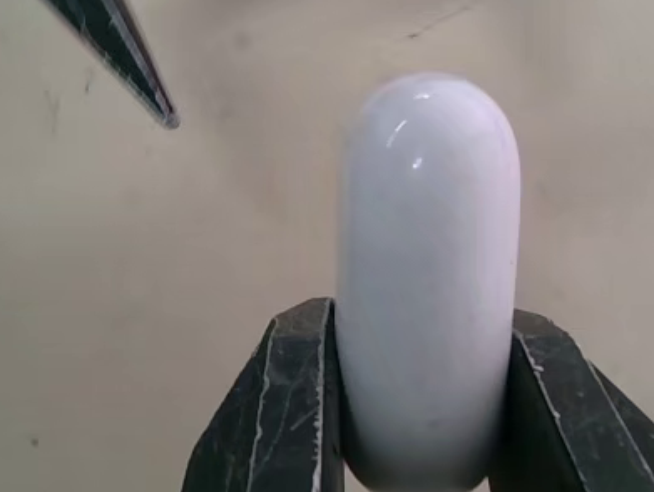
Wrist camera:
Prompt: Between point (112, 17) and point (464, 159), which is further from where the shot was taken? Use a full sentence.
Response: Looking at point (464, 159) and point (112, 17), the one further back is point (112, 17).

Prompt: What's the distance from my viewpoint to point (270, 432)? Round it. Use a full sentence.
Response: The z-distance from the camera to point (270, 432) is 0.06m.

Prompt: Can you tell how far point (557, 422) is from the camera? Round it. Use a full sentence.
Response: The distance from the camera to point (557, 422) is 0.06m.

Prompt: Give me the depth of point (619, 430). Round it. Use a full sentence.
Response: The camera sees point (619, 430) at a depth of 0.06m.

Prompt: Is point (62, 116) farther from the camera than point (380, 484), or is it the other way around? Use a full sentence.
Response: From the camera's viewpoint, the farther of point (62, 116) and point (380, 484) is point (62, 116).

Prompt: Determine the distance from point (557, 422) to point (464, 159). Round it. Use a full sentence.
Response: From point (557, 422) to point (464, 159) it is 0.03m.

